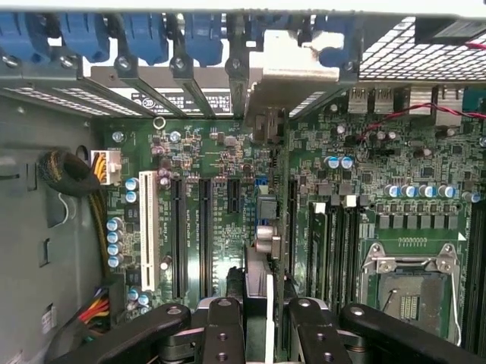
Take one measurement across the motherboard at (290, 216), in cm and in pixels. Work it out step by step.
Real size: about 27.5 cm
Edges: (107, 203), (470, 229)
Size in pixels = sqrt((470 - 107)^2 + (229 - 203)^2) = 364 px
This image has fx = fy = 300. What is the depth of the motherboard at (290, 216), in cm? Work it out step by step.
Distance from the camera = focal length * real size / size in pixels = 300 * 27.5 / 364 = 22.7 cm
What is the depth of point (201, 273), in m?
0.225
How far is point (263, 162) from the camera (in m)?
0.220
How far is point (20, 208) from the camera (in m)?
0.146
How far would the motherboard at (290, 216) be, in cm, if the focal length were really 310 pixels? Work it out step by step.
Distance from the camera = focal length * real size / size in pixels = 310 * 27.5 / 364 = 23.4 cm
